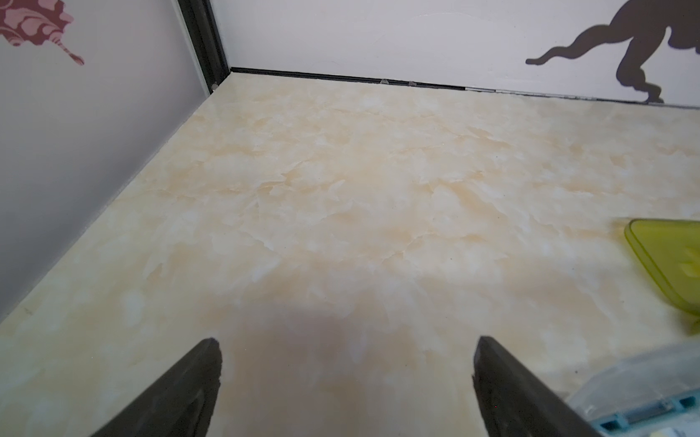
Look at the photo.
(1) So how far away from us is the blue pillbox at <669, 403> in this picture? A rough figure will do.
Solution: 15 centimetres
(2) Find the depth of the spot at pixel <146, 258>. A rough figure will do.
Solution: 20 centimetres
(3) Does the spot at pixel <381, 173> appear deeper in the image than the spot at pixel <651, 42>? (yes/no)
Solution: no
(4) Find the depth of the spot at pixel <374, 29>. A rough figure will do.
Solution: 37 centimetres
